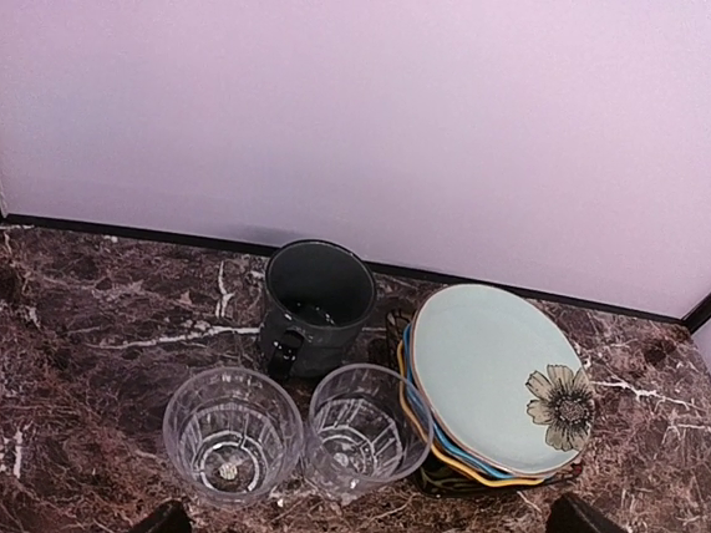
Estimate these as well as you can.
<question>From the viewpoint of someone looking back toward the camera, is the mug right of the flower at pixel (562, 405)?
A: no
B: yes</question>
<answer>B: yes</answer>
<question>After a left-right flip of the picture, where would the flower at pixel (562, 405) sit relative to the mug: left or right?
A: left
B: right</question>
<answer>A: left</answer>
